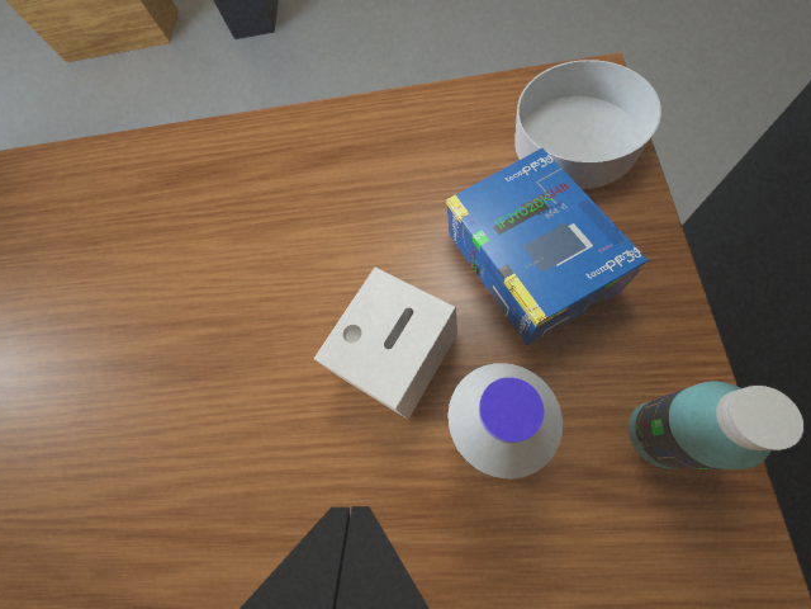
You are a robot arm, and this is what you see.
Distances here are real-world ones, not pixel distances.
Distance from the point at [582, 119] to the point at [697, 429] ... 32 centimeters
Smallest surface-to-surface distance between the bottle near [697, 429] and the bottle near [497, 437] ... 7 centimeters
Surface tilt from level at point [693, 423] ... 64°
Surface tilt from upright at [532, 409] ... 90°
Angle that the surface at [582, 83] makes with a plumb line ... 3°
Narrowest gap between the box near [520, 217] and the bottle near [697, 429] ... 8 centimeters
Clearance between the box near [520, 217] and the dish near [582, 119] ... 1 centimeter
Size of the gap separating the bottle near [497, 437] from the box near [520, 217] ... 4 centimeters
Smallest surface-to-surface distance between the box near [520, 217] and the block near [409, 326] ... 4 centimeters
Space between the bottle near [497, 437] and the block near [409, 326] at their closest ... 3 centimeters
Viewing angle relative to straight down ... 23°
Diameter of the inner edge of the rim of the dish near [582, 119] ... 12 centimeters
